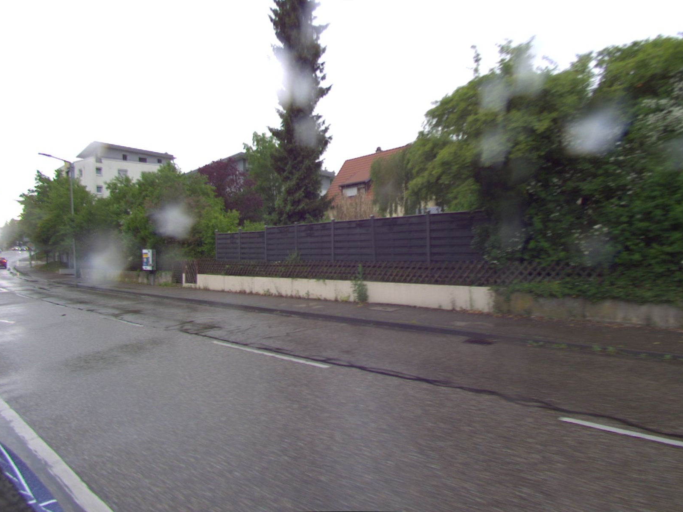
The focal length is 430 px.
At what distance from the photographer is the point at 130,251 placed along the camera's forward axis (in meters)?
25.1

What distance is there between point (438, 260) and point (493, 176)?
9.25ft

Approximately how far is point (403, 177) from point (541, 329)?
28.9 ft

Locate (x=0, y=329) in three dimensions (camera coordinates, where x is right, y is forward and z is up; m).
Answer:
(-8.03, 10.22, -1.67)

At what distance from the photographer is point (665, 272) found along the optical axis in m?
7.50

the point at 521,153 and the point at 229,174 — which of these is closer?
the point at 521,153

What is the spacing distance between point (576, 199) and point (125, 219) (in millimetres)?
23863

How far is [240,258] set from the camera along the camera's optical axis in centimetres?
1811

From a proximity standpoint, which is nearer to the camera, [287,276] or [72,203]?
[287,276]

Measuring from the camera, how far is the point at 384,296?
38.5ft

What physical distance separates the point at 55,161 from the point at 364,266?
2906 centimetres

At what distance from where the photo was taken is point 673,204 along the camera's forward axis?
7.43 metres

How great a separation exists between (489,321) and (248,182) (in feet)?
99.1

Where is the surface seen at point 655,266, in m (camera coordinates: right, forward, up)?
(5.63, 7.53, -0.19)

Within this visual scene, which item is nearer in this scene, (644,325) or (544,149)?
(644,325)

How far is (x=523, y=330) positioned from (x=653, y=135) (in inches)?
174

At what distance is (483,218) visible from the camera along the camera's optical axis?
10540 mm

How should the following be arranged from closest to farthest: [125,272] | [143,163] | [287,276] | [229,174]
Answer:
1. [287,276]
2. [125,272]
3. [229,174]
4. [143,163]

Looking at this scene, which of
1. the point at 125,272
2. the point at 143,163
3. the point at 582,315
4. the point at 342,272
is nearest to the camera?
the point at 582,315

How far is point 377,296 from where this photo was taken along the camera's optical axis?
11872mm

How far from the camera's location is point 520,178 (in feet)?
32.9

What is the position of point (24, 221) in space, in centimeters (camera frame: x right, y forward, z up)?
(-3442, 4698, 368)

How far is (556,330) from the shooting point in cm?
871
